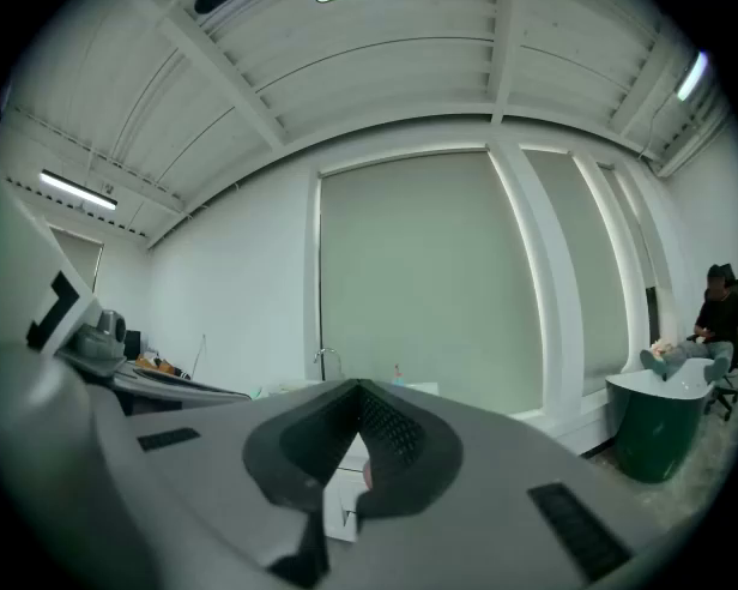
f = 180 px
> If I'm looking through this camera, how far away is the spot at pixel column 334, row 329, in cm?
124.2 centimetres
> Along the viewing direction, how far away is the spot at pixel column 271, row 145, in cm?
118.7 centimetres
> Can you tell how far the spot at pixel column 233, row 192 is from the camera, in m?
1.564 metres
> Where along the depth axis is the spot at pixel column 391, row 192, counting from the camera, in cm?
128.7 centimetres
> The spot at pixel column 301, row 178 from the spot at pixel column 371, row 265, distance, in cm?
97.9 centimetres
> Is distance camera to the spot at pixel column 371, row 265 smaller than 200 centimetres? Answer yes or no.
Yes
